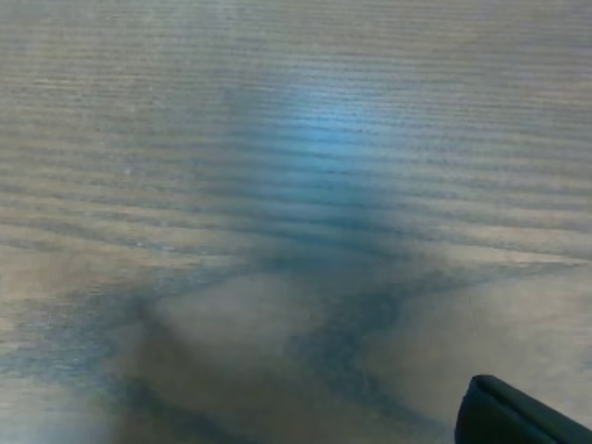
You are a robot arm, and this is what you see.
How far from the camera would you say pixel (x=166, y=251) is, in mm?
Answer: approx. 197 mm
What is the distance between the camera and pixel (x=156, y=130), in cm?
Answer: approx. 21.7 cm
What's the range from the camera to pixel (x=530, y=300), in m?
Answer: approx. 0.208 m
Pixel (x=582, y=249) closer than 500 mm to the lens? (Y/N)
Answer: Y
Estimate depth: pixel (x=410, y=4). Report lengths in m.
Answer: approx. 0.263 m
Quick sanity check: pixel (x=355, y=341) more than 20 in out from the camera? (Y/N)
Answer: N
